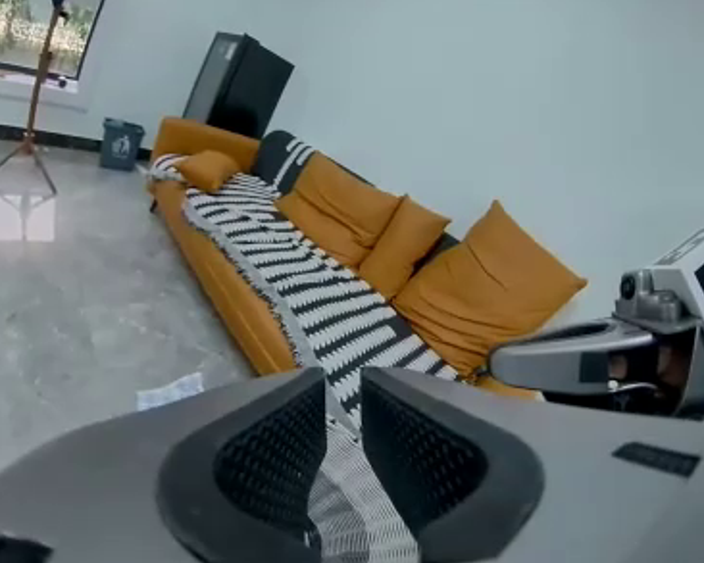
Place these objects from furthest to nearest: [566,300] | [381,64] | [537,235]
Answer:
1. [381,64]
2. [537,235]
3. [566,300]

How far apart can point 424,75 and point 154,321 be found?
1.438 metres

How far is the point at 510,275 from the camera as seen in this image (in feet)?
2.710

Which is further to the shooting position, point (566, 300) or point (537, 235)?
point (537, 235)

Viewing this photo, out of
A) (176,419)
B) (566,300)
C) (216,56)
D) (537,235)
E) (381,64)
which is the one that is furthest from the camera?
(216,56)

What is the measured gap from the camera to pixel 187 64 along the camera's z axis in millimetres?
1467

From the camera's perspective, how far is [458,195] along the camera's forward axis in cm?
103.5

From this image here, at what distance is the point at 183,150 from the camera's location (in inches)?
45.64

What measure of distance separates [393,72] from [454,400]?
1433 millimetres

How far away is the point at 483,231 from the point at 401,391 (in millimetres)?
936

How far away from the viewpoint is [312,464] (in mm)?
107

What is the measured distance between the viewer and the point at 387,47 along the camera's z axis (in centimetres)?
110.0

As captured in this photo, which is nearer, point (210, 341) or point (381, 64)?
point (210, 341)

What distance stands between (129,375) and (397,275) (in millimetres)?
889

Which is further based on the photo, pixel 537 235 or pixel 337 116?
pixel 337 116

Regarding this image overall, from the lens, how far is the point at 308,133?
143.1 centimetres

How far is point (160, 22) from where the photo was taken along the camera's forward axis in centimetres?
116.0

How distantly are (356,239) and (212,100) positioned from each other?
116.0 cm

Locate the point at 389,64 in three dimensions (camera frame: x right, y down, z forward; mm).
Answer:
(187, -1005, 1114)

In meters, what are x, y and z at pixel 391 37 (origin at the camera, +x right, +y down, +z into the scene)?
(0.203, -1.155, 1.081)

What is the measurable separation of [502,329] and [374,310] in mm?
387

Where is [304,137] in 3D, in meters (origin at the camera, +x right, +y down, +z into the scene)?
(-0.261, -0.791, 1.453)

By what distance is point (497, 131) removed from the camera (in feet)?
3.001
